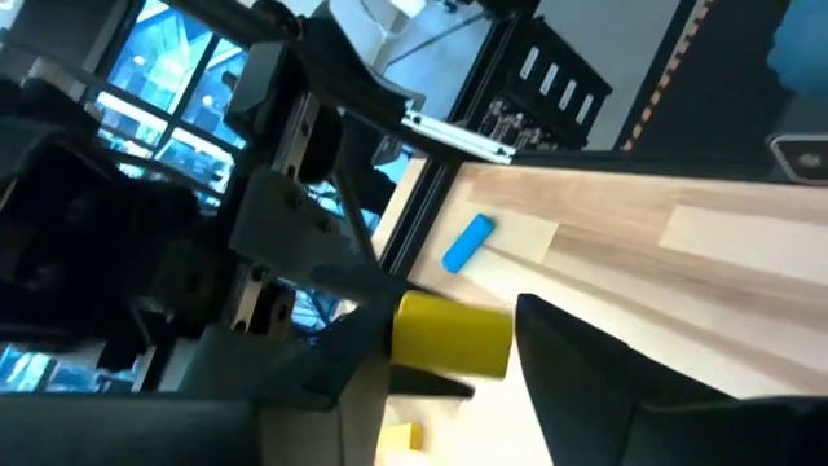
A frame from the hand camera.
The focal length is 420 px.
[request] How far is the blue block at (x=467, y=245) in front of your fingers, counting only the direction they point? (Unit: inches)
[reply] 14.0 inches
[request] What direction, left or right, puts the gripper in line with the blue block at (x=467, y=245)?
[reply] right
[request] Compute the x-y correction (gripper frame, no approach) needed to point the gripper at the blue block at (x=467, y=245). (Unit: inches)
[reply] 1.8 inches to the right, 4.7 inches down
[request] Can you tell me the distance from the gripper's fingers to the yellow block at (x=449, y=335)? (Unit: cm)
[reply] 1.7 centimeters
